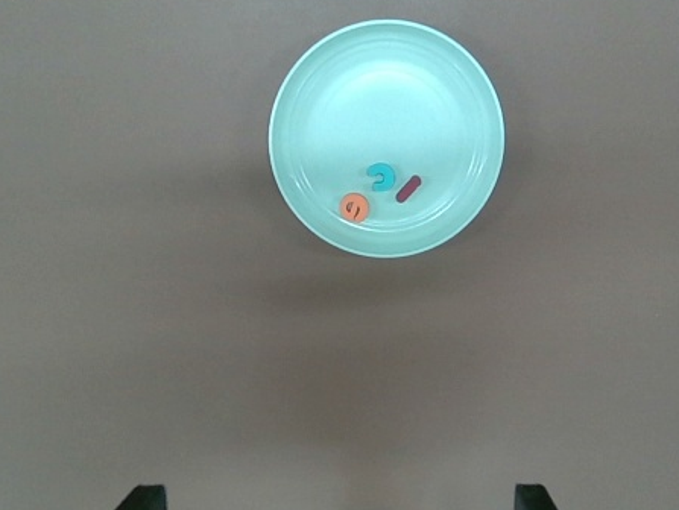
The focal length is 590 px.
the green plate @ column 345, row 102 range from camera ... 50 centimeters.
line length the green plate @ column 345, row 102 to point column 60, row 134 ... 25 centimeters.
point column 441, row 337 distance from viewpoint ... 58 centimeters.
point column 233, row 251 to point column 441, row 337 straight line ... 22 centimeters.
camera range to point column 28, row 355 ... 60 centimeters.
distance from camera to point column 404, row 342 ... 58 centimeters.
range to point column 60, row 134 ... 53 centimeters.
